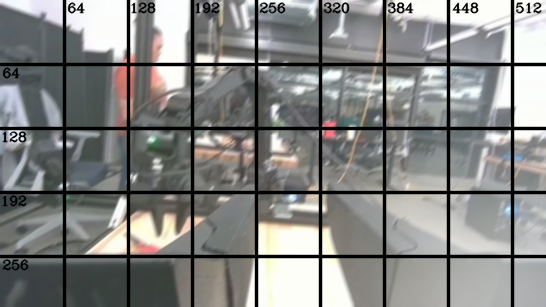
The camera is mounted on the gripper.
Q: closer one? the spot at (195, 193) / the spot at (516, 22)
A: the spot at (195, 193)
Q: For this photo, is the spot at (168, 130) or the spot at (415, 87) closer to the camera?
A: the spot at (168, 130)
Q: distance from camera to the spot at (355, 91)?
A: ~4.85 meters
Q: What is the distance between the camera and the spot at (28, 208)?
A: ~2.48 meters
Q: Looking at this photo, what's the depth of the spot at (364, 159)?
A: ~5.14 meters
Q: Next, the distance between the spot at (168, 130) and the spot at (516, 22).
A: ~5.51 meters
